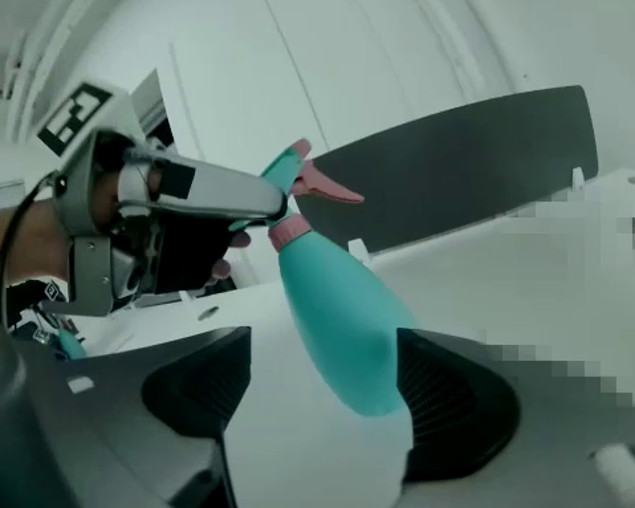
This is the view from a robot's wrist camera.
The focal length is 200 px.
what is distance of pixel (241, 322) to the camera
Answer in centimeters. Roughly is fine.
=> Somewhere near 43 cm.
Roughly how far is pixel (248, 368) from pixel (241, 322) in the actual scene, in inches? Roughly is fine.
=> Close to 15 in.
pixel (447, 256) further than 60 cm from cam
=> No.
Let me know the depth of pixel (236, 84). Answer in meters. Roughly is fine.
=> Estimated at 0.53 m.
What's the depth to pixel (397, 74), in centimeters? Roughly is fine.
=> The depth is 46 cm.
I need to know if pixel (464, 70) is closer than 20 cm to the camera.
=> No.
